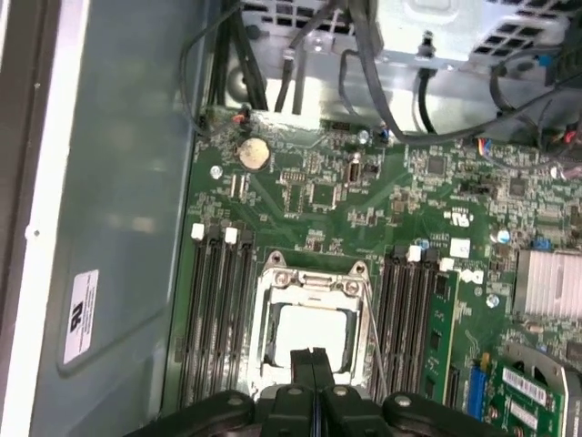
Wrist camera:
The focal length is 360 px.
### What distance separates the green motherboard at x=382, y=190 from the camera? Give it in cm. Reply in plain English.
From the viewpoint of this photo, the green motherboard at x=382, y=190 is 24.2 centimetres away.

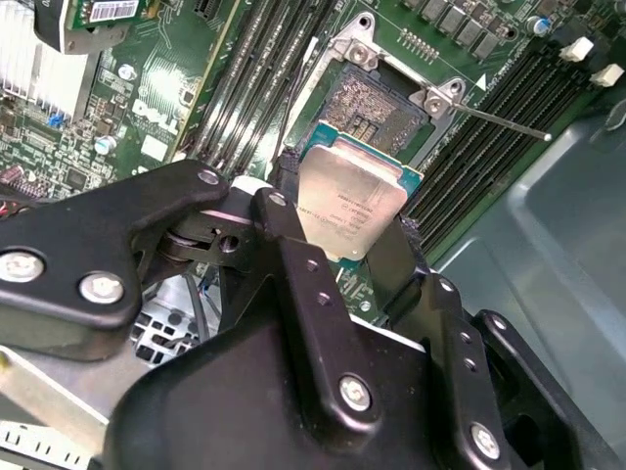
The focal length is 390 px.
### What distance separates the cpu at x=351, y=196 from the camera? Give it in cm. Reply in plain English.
From the viewpoint of this photo, the cpu at x=351, y=196 is 14.5 centimetres away.

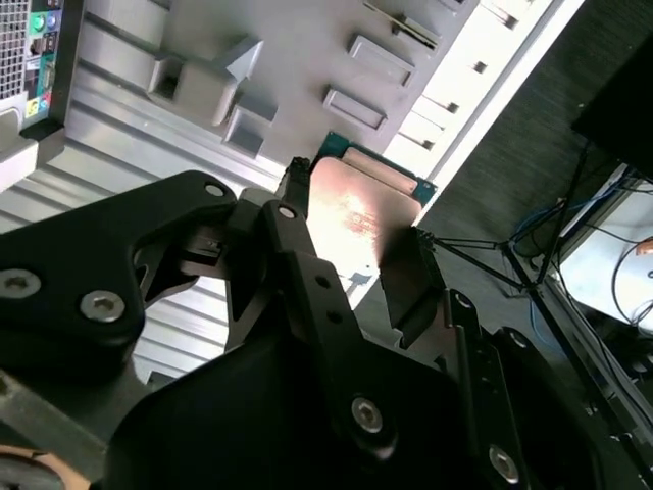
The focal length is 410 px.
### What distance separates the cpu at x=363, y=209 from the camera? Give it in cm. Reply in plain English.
From the viewpoint of this photo, the cpu at x=363, y=209 is 14.6 centimetres away.

